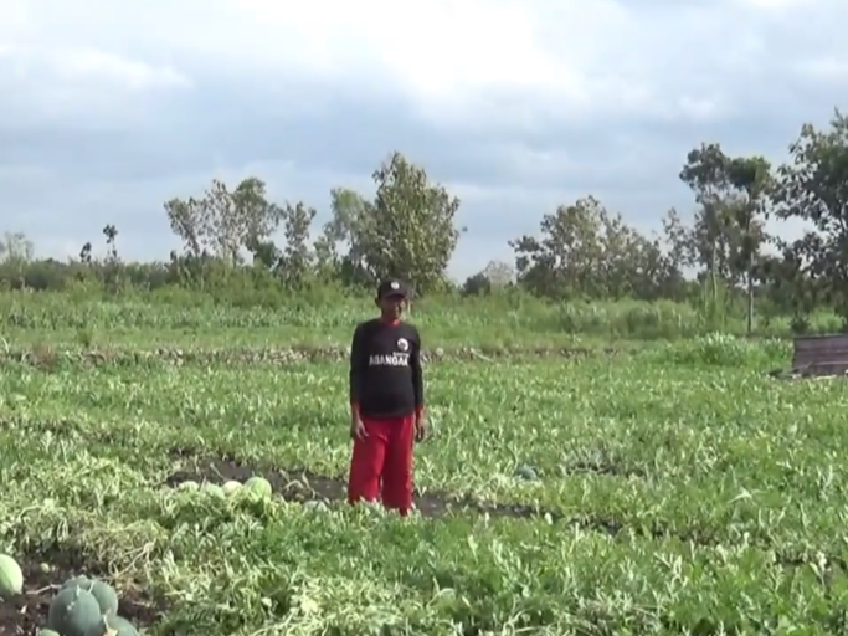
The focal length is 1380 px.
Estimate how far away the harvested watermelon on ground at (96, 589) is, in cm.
552.7
